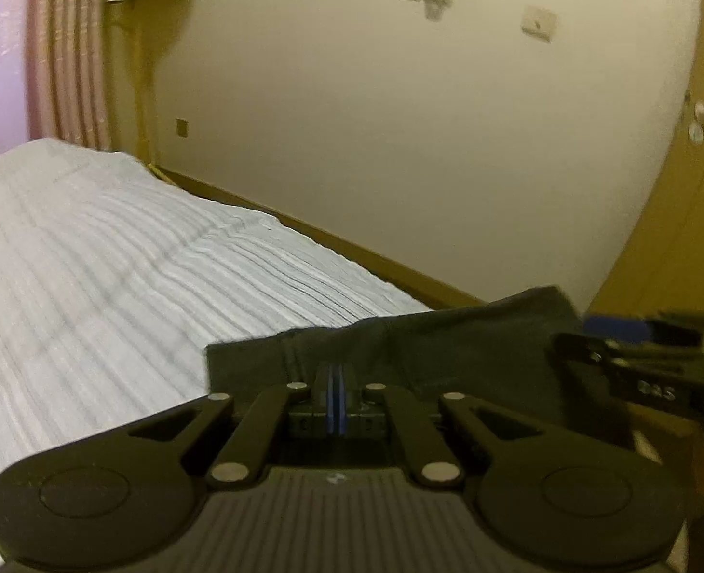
Prompt: Which one is more distant from the lens: the point at (296,220) or the bed located at (101,283)?
Response: The point at (296,220).

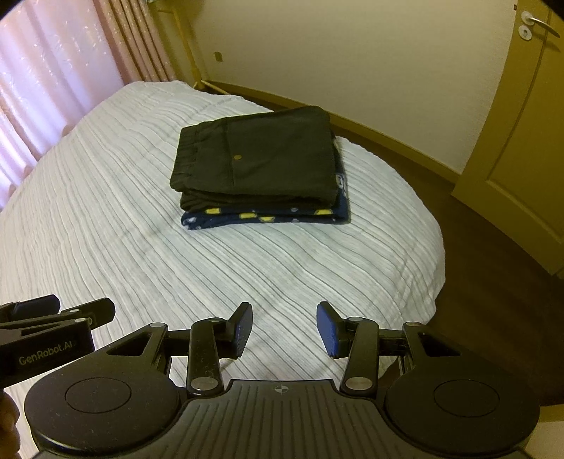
Prompt: Which one is more distant from the lens: the navy garment located at (264,217) or the point at (480,240)?
Response: The point at (480,240).

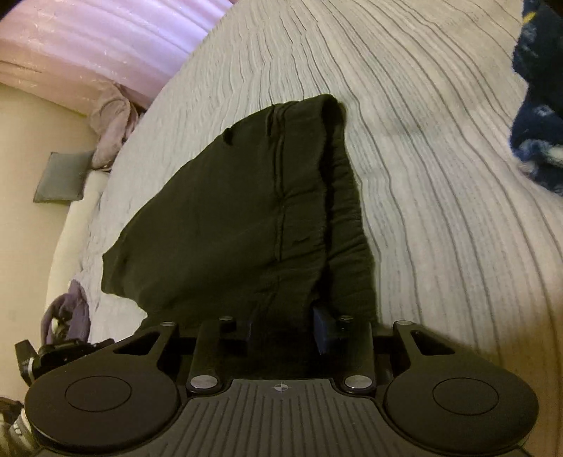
Prompt: Which one is more distant from the lens: the point at (272,132) or the grey cushion located at (59,175)?
Response: The grey cushion located at (59,175).

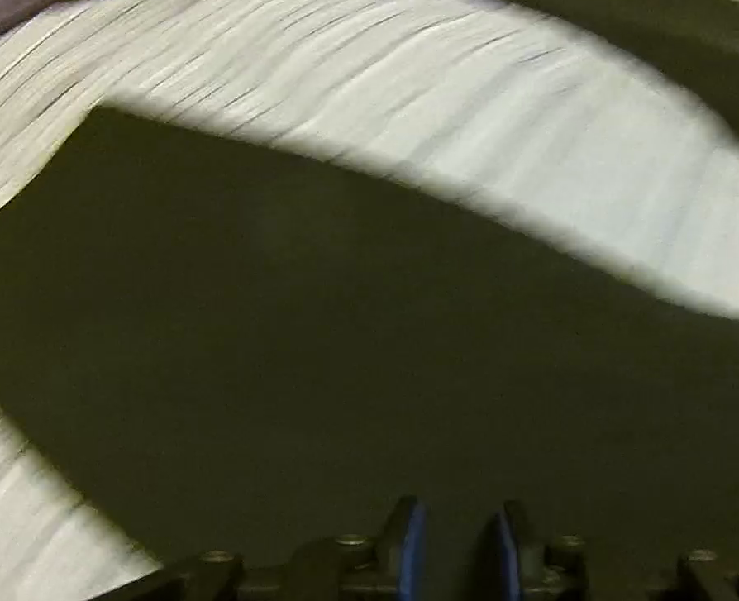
Prompt: Which one is more distant from the lens: the striped white bed sheet located at (475,83) or the point at (564,264)?
Response: The striped white bed sheet located at (475,83).

